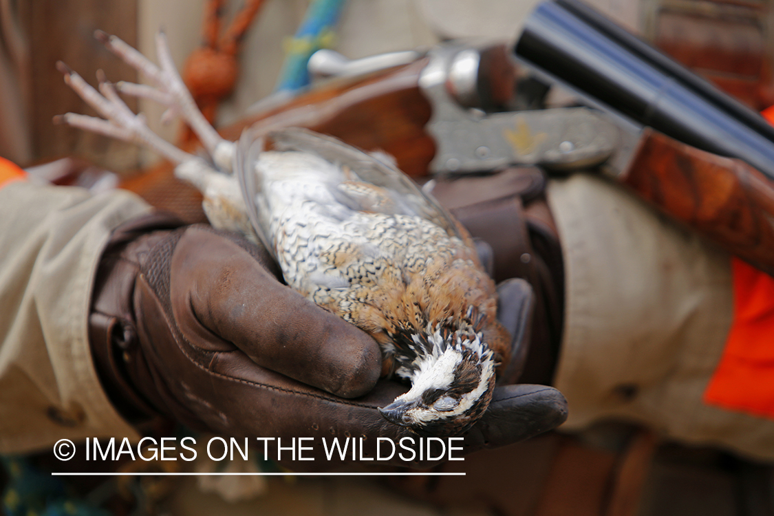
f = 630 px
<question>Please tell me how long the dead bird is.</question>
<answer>22.6 centimeters</answer>
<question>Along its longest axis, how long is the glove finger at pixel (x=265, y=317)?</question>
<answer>9.6 centimeters</answer>
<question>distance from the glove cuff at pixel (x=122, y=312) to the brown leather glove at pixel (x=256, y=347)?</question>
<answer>10.3 centimeters</answer>
